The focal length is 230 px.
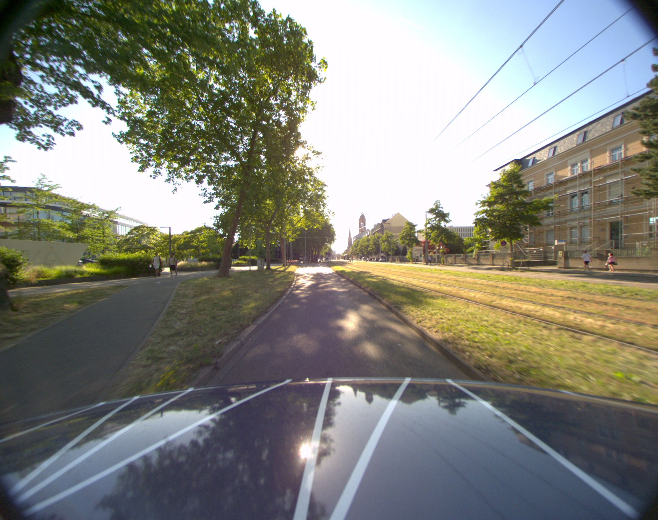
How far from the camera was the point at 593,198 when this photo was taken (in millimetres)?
28350

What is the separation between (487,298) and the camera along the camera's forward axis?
786 centimetres

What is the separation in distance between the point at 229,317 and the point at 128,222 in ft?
295

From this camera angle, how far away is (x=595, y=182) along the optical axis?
2807 cm

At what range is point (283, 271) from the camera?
26628 mm

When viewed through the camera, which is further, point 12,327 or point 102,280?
point 102,280

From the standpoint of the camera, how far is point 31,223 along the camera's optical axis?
28.5 m

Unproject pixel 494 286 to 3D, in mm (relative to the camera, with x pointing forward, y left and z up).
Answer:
(10545, -7477, -1107)

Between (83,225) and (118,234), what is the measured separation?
550 cm

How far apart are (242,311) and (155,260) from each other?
1416 centimetres

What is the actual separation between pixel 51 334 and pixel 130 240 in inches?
1721

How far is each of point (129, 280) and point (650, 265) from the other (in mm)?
36713

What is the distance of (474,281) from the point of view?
1286 centimetres

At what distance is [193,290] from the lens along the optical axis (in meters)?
10.4

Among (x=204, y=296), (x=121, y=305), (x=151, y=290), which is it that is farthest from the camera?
(x=151, y=290)

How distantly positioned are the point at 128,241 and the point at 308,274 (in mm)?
34746

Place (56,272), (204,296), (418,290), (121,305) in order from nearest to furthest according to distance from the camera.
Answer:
(121,305)
(204,296)
(418,290)
(56,272)

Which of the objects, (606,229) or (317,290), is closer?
(317,290)

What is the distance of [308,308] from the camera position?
796 cm

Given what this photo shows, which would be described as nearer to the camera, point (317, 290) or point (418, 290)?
point (418, 290)

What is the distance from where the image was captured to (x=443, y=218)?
37834 millimetres

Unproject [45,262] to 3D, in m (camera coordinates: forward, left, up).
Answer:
(14.79, 18.24, 0.00)

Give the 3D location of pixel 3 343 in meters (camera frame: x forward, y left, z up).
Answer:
(4.27, 6.03, -1.49)
